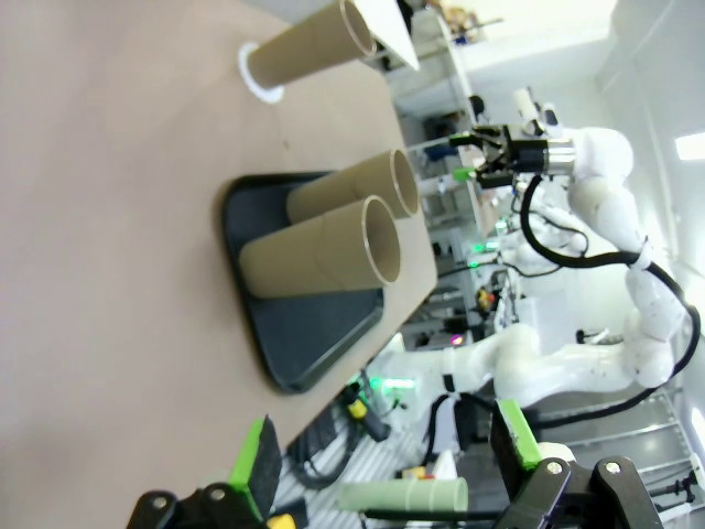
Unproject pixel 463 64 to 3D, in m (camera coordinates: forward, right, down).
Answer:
(3.406, 1.055, -1.971)

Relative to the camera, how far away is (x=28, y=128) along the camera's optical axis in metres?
0.22

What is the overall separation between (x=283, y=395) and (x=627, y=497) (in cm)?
42.3

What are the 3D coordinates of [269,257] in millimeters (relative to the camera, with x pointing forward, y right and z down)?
(393, -84, -12)

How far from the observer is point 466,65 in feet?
11.20

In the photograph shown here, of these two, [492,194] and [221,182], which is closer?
[221,182]

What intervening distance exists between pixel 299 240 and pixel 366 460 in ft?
2.24

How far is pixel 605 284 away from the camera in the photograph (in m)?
4.38

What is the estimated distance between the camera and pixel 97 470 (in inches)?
9.27

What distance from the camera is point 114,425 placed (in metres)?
0.26

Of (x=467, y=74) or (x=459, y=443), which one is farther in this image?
(x=467, y=74)

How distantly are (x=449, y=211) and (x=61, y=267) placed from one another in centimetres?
271.1

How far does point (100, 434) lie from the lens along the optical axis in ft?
0.81

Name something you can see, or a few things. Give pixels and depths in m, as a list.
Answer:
- white lacy coaster (266, 95): 0.514 m

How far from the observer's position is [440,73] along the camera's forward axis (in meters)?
3.60

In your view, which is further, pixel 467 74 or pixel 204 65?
pixel 467 74

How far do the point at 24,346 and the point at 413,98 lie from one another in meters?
4.30

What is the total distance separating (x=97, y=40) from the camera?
0.913ft
